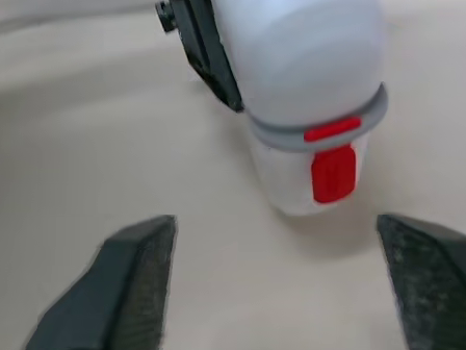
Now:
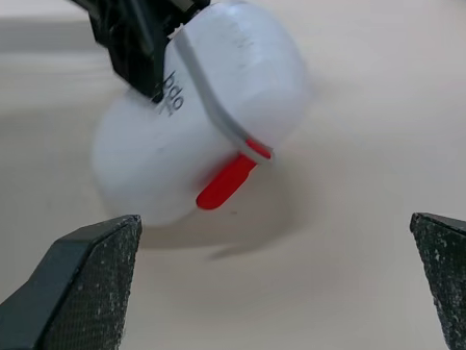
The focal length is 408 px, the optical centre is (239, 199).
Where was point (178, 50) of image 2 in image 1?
moved
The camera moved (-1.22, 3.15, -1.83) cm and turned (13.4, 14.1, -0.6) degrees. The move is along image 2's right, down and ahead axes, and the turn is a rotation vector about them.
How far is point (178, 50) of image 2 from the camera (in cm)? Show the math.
Same point in image 1: it moved, so can't triangulate
Depth by eye ≈ 17.3 cm
